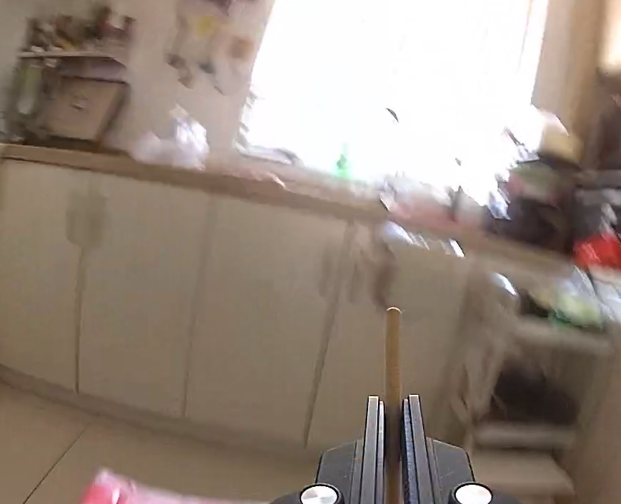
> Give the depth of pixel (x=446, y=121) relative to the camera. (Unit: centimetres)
around 175.6 centimetres
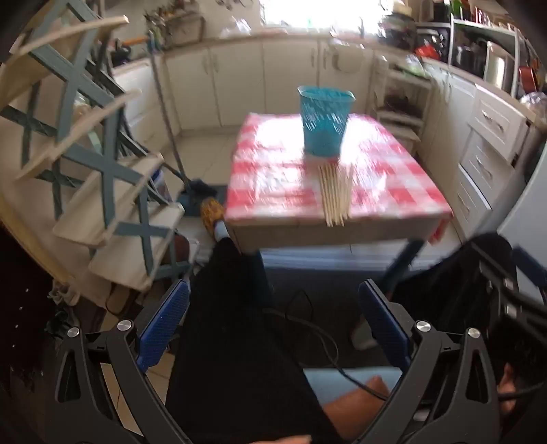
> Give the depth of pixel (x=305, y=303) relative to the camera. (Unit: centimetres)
around 69.9 centimetres
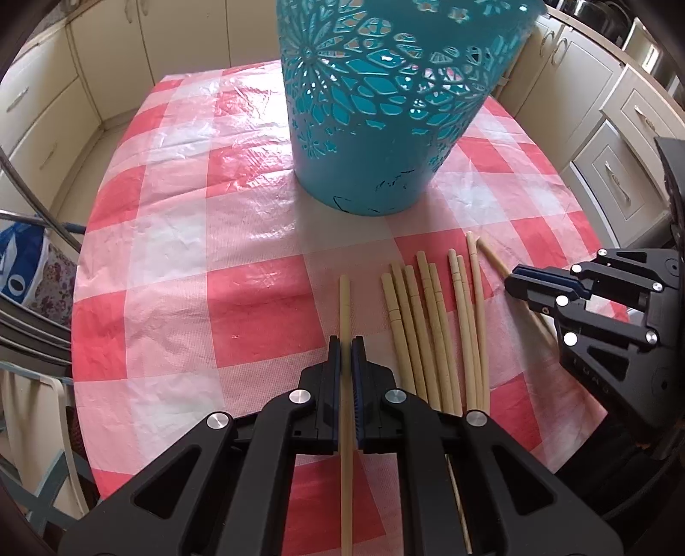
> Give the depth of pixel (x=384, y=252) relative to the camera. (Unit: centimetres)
around 15.8 centimetres
